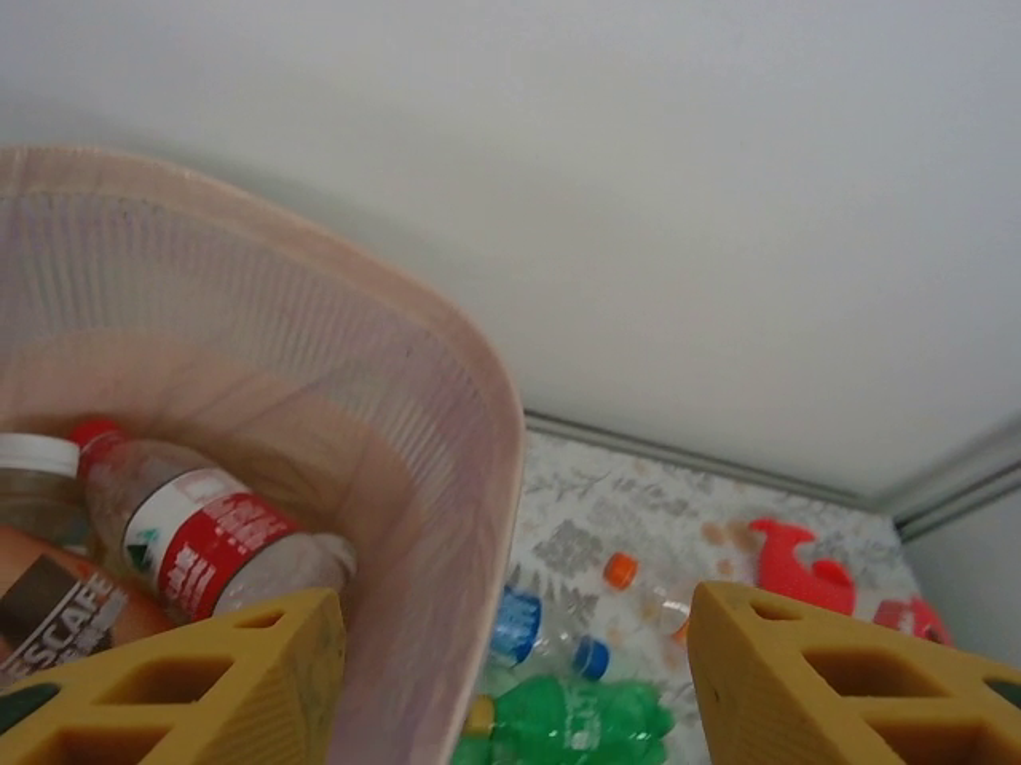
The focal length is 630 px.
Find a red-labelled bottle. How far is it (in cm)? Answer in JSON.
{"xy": [211, 545], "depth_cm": 27.8}
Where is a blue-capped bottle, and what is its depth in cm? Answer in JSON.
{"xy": [536, 641], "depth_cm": 49.9}
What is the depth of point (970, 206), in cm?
51.2
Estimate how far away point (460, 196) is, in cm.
50.5
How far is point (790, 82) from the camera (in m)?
0.43
